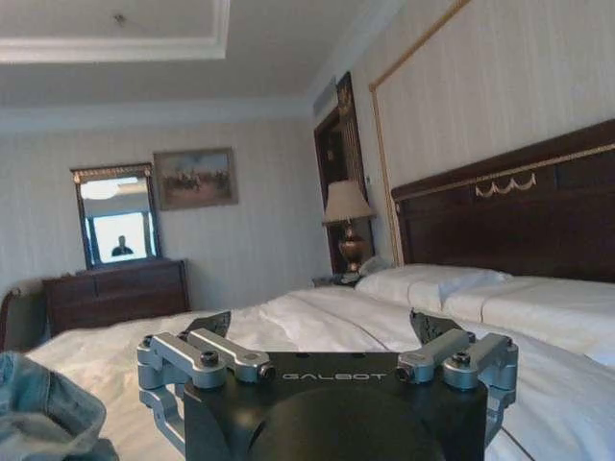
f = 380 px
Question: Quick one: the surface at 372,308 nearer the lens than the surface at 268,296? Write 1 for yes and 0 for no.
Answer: 1

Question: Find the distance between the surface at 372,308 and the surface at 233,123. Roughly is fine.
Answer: 3.3 m

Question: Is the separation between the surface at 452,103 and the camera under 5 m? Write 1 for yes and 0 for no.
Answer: 1

